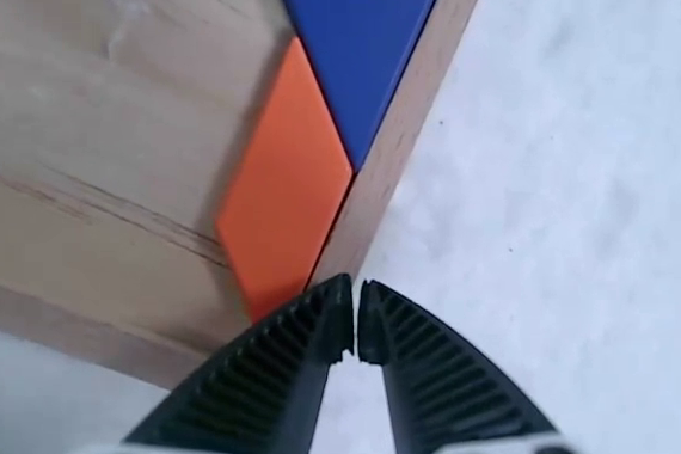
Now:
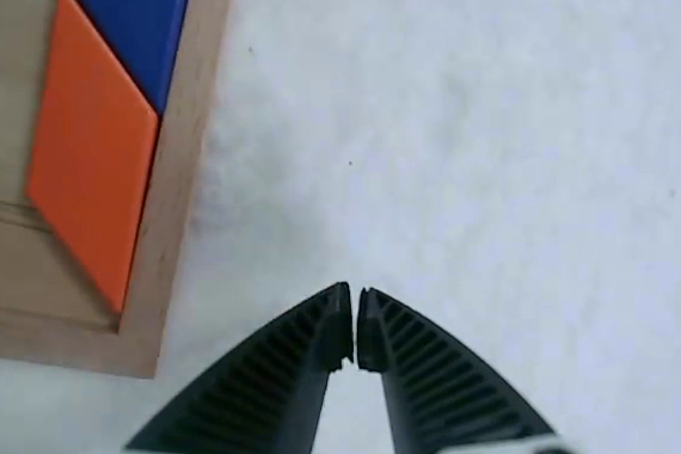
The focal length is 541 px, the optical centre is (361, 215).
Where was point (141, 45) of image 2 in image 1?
[354, 109]
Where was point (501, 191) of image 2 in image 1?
[646, 301]
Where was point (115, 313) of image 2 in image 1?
hidden
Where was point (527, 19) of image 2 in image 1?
out of view
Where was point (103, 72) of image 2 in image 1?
[314, 126]
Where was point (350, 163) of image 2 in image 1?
[511, 248]
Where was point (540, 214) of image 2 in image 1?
[678, 330]
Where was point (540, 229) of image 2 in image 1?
[676, 345]
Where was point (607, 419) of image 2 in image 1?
out of view
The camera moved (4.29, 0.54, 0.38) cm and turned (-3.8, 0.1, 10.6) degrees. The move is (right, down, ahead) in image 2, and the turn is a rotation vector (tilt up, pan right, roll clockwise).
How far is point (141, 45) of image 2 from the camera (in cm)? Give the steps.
In image 1: (354, 109)
Lens distortion: small
Corrected for the turn = (354, 109) rotated by (3.8, -0.1, -10.6) degrees = (330, 75)
Parallax in x = 330 - 141 = 189 px
Pixels from centre = 330 - 361 = -31 px
Depth = (focal length × move right - pixels from centre × move ahead) / parallax = (541 × 4.29 - (-31) × 0.38) / 189 = (2320.89 - (-11.78)) / 189 = 2332.67 / 189 = 12.3 cm
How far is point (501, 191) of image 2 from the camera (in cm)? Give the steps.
In image 1: (646, 301)
Lens distortion: small
Corrected for the turn = (646, 301) rotated by (3.8, -0.1, -10.6) degrees = (651, 211)
Parallax in x = 651 - 501 = 150 px
Pixels from centre = 651 - 361 = 290 px
Depth = (focal length × move right - pixels from centre × move ahead) / parallax = (541 × 4.29 - 290 × 0.38) / 150 = (2320.89 - 110.2) / 150 = 2210.69 / 150 = 14.7 cm
